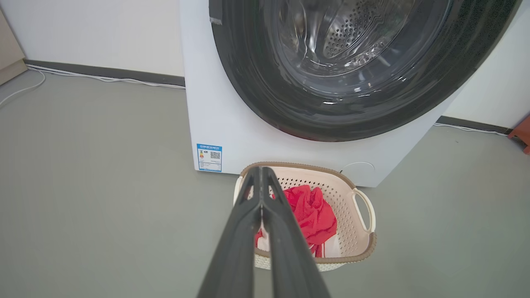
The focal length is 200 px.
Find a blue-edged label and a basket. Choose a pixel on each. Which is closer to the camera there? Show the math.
Blue-edged label: at (208, 152), depth ≈ 58.0 cm
Basket: at (357, 238), depth ≈ 46.1 cm
Depths: 46.1 < 58.0
Answer: basket
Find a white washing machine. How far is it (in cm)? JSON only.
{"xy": [324, 79], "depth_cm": 43.9}
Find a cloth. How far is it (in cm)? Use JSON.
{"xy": [311, 209], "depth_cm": 49.4}
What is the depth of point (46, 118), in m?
0.756
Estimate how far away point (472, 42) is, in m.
0.348
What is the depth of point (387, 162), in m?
0.611
